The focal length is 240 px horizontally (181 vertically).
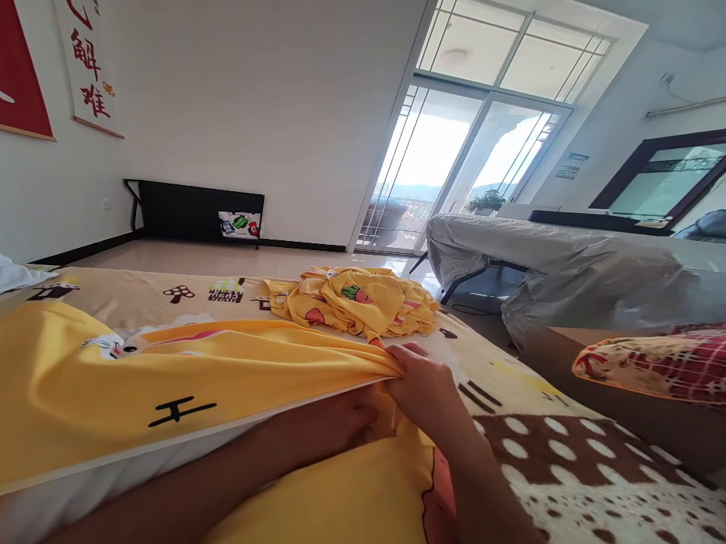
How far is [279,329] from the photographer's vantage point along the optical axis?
13.50 inches

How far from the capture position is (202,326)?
1.059ft

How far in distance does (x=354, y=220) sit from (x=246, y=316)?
89.14 inches

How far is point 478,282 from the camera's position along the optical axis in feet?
7.532

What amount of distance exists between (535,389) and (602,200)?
14.953 ft

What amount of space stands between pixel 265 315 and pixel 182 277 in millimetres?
404

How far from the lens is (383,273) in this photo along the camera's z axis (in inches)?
36.81

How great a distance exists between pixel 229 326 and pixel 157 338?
0.369ft

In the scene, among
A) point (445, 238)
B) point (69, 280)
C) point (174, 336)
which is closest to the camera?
point (174, 336)

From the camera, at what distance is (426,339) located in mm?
670

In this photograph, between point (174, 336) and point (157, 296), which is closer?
point (174, 336)

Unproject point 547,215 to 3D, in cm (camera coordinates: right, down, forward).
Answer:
(81.2, -34.8, 137.0)

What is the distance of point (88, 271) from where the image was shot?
1.822 ft

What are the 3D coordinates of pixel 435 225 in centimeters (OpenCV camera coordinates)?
(41.3, -38.0, 162.6)

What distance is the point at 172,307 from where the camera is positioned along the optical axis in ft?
1.720

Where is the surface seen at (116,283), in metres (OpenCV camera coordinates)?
(-0.745, 0.049, 0.547)

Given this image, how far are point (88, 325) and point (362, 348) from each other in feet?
1.281

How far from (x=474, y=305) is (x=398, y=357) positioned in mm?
2047

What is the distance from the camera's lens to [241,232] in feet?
6.883

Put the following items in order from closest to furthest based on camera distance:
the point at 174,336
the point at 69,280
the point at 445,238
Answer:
the point at 174,336 < the point at 69,280 < the point at 445,238

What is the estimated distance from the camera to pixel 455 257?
184.9 cm
